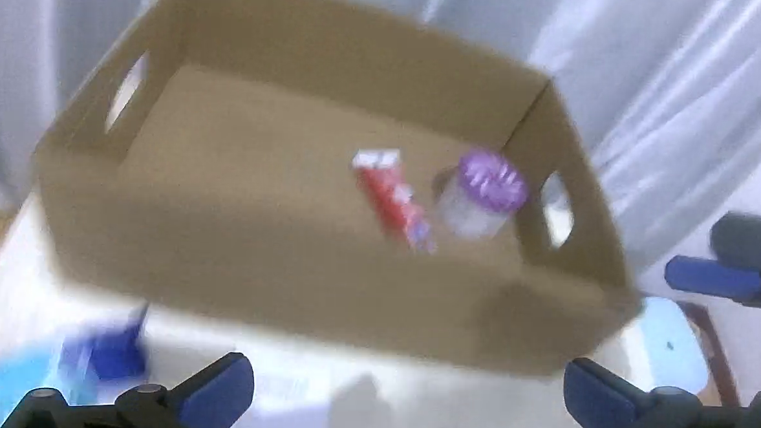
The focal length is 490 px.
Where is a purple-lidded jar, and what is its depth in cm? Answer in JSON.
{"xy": [488, 190], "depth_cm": 39.7}
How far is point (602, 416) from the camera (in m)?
0.104
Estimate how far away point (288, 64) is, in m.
0.437
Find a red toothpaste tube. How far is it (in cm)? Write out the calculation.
Pixel: (380, 172)
Edges: (375, 210), (412, 194)
Size in the image = √((412 - 375)² + (210 - 194)²) = 40 px
Actual size ≈ 3.3 cm
Depth = focal length × actual size / size in the image = 490 × 3.3 / 40 = 40.4 cm
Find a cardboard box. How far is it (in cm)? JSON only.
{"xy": [182, 233], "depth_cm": 23.4}
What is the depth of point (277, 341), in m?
0.296
